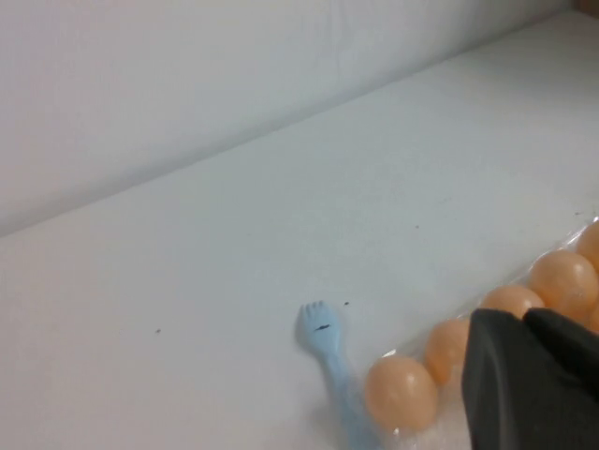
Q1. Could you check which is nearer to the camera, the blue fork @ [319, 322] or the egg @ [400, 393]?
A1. The egg is closest.

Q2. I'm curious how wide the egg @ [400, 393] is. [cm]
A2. The egg @ [400, 393]: about 4.2cm.

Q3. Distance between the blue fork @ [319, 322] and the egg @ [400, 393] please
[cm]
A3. Best guess: 12.1cm.

